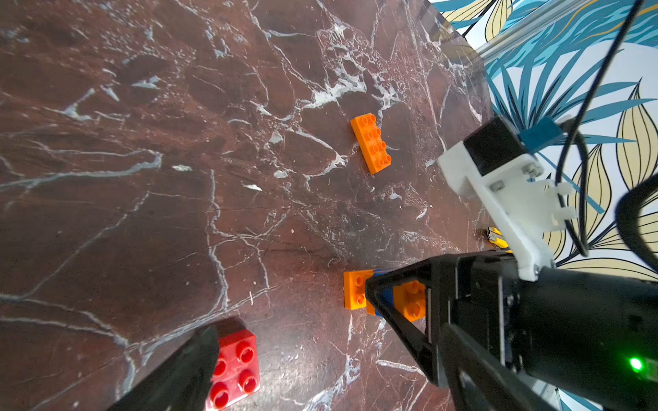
Do I correct left or right to get aligned with the red brick at (x=236, y=371)?
left

in gripper frame, up/down to the red brick at (x=236, y=371)?
6.0 centimetres down

How far ahead of the fingertips, along the approach axis, is the red brick at (x=236, y=371)?
2.0 centimetres

